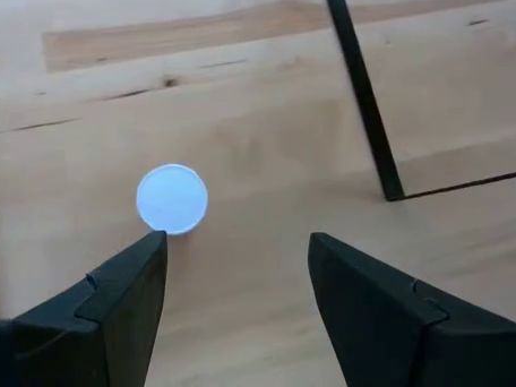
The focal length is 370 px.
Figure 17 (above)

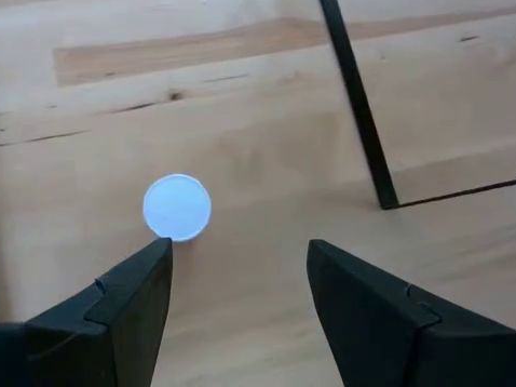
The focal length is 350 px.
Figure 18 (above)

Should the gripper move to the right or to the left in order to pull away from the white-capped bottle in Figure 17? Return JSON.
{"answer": "right"}

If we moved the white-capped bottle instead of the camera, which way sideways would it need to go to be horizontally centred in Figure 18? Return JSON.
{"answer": "right"}

